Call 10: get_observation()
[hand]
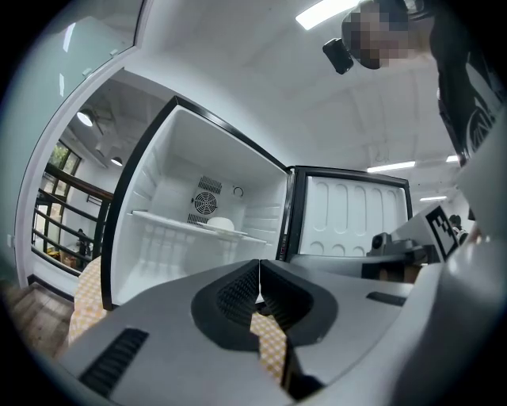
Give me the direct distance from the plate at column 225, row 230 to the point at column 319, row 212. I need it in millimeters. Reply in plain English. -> Measured point to point, the plate at column 225, row 230 and the point at column 319, row 212 are 263 mm apart.
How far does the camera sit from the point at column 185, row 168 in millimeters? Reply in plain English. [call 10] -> The estimated depth of the point at column 185, row 168 from the camera is 381 mm.
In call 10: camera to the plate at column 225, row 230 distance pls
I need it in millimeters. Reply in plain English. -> The z-distance from the camera to the plate at column 225, row 230 is 291 mm.
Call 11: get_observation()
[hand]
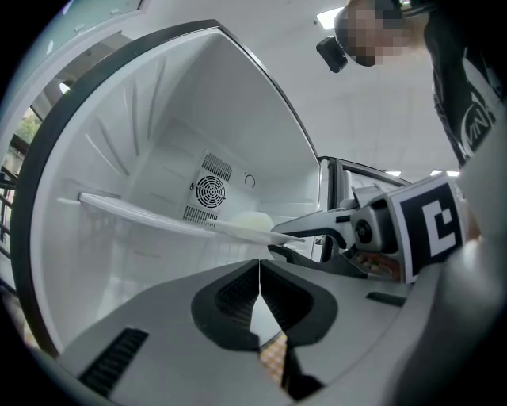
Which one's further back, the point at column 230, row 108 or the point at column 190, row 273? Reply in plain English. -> Comparing the point at column 230, row 108 with the point at column 190, row 273, the object at greater depth is the point at column 190, row 273.
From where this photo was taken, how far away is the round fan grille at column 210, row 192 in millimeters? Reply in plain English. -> The round fan grille at column 210, row 192 appears at a camera distance of 286 mm.
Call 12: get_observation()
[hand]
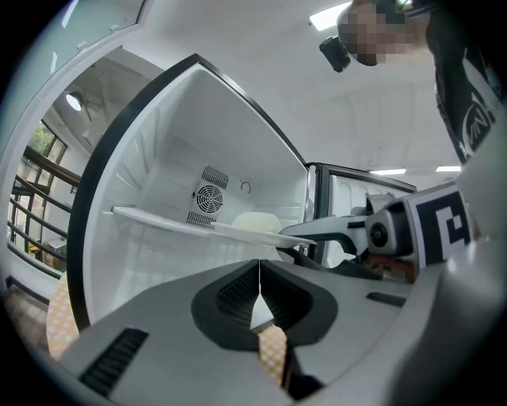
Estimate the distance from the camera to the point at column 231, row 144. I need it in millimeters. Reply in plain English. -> Seen from the camera, the point at column 231, row 144 lies at a depth of 288 mm.
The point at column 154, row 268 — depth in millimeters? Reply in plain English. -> The range from the camera to the point at column 154, row 268 is 224 mm.
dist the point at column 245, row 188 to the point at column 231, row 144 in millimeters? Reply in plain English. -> Taking depth into account, the point at column 245, row 188 and the point at column 231, row 144 are 182 mm apart.
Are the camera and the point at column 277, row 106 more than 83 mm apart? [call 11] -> yes
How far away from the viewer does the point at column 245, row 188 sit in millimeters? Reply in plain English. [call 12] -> The camera sees the point at column 245, row 188 at a depth of 439 mm.
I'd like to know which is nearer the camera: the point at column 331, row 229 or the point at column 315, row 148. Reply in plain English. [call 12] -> Of the point at column 331, row 229 and the point at column 315, row 148, the lower depth value goes to the point at column 331, row 229.
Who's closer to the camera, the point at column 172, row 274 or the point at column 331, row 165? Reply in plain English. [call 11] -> For the point at column 172, row 274 versus the point at column 331, row 165, closer to the camera is the point at column 172, row 274.
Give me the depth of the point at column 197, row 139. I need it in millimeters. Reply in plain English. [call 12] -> The point at column 197, row 139 lies at roughly 282 mm from the camera.
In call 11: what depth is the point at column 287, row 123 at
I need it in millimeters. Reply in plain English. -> The point at column 287, row 123 sits 208 mm from the camera.
